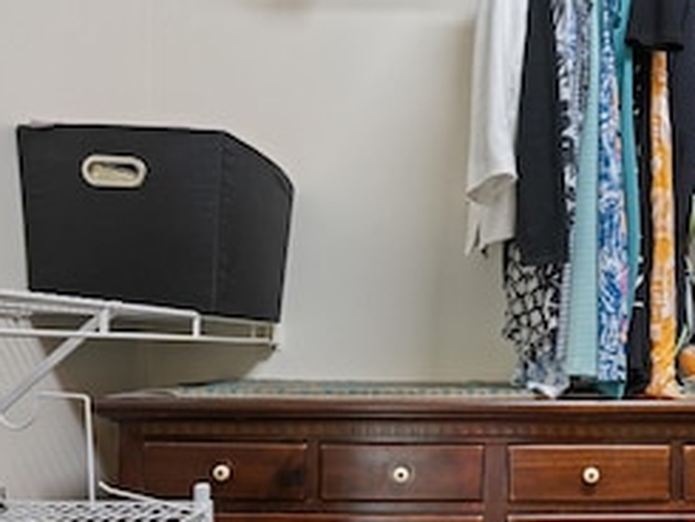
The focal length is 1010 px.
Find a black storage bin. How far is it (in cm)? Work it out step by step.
Location: (154, 217)
Endpoints: (21, 185), (287, 248)
Size in the image = sqrt((287 - 21)^2 + (248 - 185)^2) = 273 px
True size: about 44.9 cm
Depth = focal length * true size / size in the image = 1010 * 44.9 / 273 = 166.1 cm
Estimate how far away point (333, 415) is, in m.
1.643
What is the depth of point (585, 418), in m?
1.654
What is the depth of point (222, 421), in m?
1.657
